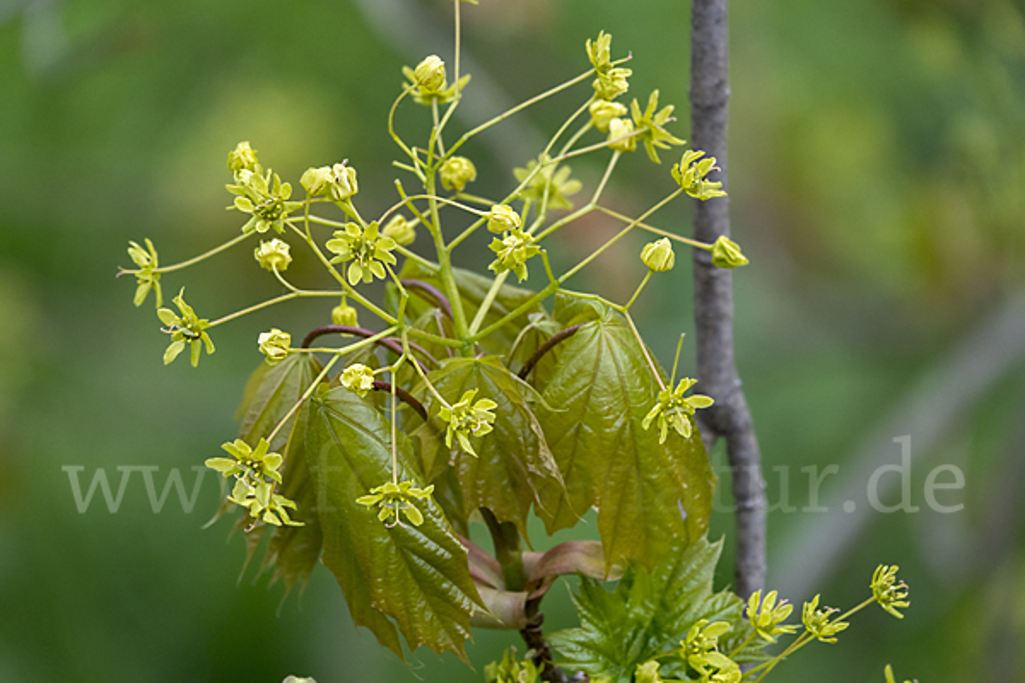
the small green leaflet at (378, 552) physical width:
1.9cm.
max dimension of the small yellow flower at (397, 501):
1.0cm.
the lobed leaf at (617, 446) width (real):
2.5cm.
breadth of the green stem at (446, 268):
0.2cm.
